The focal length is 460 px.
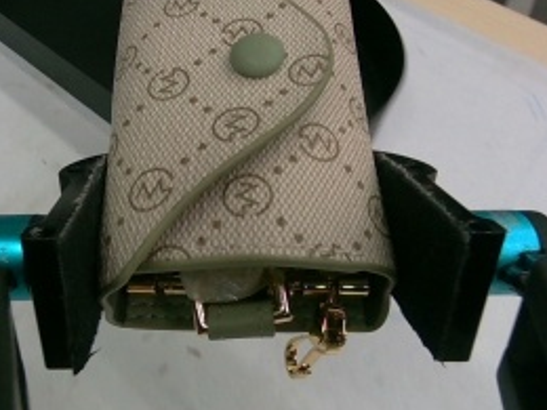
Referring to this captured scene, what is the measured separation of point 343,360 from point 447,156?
12.5cm

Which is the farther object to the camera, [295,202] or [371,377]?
[371,377]

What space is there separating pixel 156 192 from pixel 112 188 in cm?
1.1

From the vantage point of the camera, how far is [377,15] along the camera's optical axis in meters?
0.26

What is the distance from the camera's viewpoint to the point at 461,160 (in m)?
0.25

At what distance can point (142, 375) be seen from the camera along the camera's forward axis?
17.2 cm

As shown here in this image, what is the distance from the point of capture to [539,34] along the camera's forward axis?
336 millimetres

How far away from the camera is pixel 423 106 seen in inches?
10.68

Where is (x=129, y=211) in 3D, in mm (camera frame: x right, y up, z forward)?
(-28, -1, 87)

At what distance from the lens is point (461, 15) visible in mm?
340

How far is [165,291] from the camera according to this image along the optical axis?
0.308ft

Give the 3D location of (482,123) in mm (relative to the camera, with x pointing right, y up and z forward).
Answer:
(113, 45, 270)

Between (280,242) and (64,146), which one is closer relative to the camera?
(280,242)

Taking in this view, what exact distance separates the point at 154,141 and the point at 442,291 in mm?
61

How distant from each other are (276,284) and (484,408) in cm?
14.0

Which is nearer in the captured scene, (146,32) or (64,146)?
(146,32)

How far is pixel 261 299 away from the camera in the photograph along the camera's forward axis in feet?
0.30

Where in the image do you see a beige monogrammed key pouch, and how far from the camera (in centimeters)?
(238, 158), 8.9 centimeters
